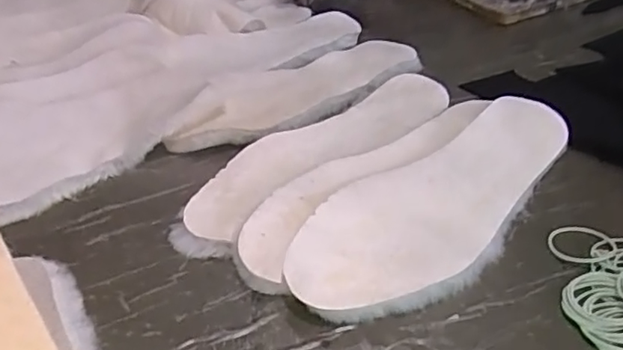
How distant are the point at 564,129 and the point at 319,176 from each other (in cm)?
19.9

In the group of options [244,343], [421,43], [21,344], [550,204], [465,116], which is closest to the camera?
[21,344]

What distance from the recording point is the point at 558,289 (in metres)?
0.374

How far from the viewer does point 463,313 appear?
364mm

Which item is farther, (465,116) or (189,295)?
(465,116)

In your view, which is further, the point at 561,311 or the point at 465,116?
the point at 465,116

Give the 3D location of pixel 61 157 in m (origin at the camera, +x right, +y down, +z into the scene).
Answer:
(-0.198, -0.014, 0.474)

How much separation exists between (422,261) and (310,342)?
0.279 feet

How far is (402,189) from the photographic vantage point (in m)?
0.415

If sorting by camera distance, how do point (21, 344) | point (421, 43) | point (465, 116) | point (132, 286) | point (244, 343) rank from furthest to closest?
1. point (421, 43)
2. point (465, 116)
3. point (132, 286)
4. point (244, 343)
5. point (21, 344)

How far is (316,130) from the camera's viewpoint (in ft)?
1.624

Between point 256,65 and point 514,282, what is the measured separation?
334 mm

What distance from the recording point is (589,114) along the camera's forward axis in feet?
1.693

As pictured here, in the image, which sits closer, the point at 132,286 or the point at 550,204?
the point at 132,286

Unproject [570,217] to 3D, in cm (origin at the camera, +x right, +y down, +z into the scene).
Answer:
(18.5, 3.0, 42.8)

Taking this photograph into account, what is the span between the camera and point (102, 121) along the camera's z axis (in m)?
0.502

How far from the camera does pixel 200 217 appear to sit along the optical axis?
0.429m

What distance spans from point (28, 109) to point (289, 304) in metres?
0.292

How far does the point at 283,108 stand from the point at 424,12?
1.012ft

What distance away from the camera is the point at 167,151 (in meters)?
0.505

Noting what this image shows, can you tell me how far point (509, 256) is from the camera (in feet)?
1.306

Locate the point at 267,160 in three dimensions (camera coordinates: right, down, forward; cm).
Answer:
(-3.4, -1.1, 46.8)

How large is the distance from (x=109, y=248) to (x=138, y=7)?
349mm
